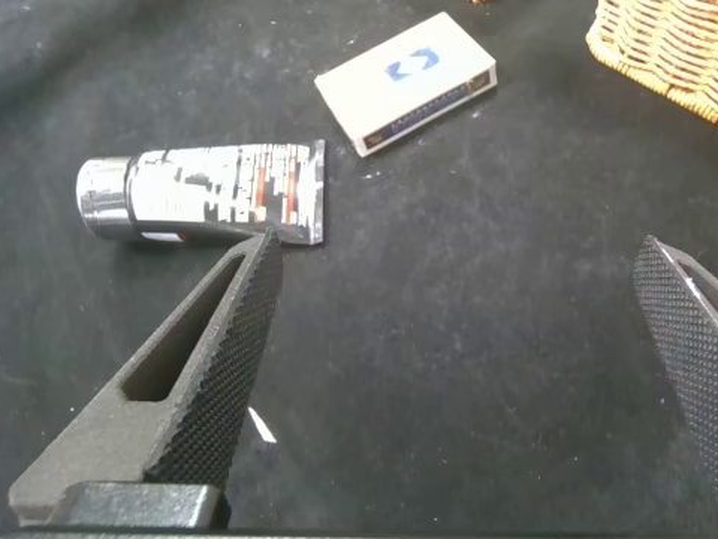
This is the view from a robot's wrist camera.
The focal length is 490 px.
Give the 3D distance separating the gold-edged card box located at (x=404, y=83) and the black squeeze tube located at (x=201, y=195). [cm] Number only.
13.3
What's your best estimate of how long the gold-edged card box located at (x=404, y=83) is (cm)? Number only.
9.6
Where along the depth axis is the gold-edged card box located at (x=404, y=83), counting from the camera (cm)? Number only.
28.9
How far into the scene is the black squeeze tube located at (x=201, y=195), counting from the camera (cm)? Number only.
26.1
